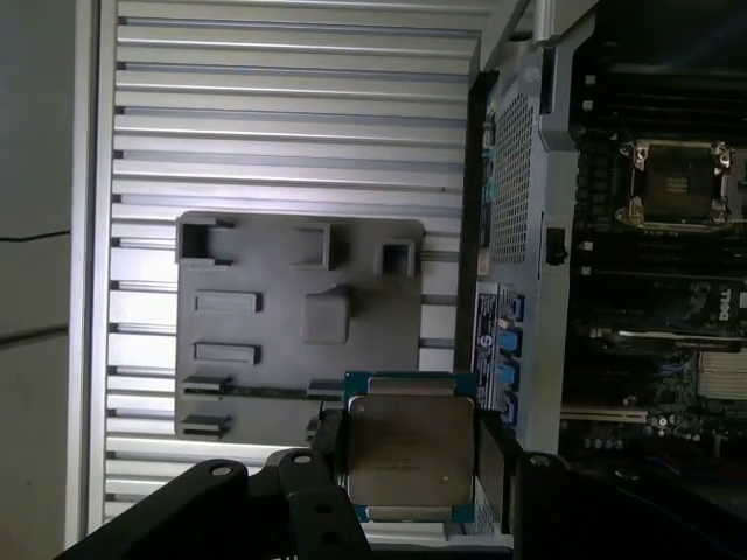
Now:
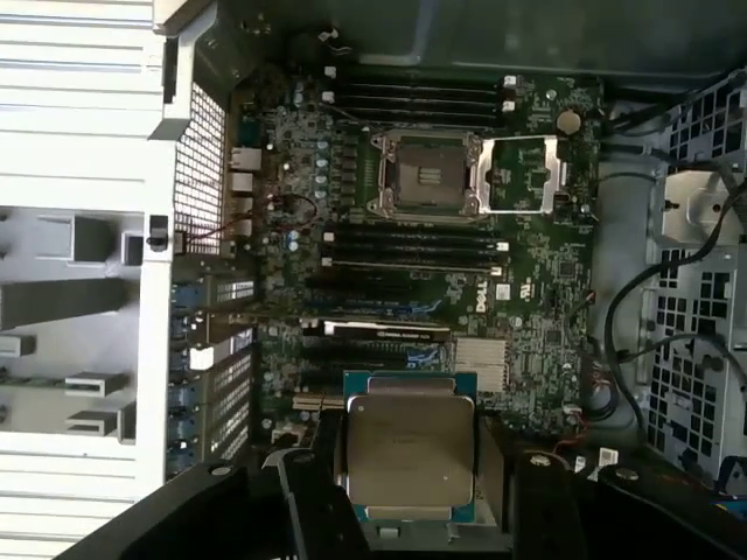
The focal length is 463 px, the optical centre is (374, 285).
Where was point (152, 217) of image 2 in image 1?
[547, 230]
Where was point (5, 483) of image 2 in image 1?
hidden
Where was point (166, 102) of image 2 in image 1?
[541, 112]
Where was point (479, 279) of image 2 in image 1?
[722, 287]
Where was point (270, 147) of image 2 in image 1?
hidden
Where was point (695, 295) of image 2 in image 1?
out of view
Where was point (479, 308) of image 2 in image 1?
[722, 316]
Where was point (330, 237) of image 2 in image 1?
[590, 246]
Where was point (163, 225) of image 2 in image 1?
[560, 238]
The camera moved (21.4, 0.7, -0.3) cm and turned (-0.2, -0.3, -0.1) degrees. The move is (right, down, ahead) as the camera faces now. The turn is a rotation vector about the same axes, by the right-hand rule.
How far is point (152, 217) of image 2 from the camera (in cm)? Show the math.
Same point in image 1: (547, 230)
Lens distortion: small
Without the rotation = (547, 230) rotated by (0.2, 0.3, 0.1) degrees = (550, 229)
Parallax in x = 550 − 152 = 398 px
Pixels from centre = 550 − 374 = 176 px
Depth = (focal length × move right − pixels from centre × move ahead) ÷ parallax = (463 × 21.4 − 176 × (-0.3)) ÷ 398 = (9908.2 − (-52.8)) ÷ 398 = 9961 ÷ 398 = 25.0 cm
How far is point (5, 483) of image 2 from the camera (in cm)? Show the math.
Same point in image 1: hidden, so can't triangulate
Estimated depth ≈ 43.7 cm
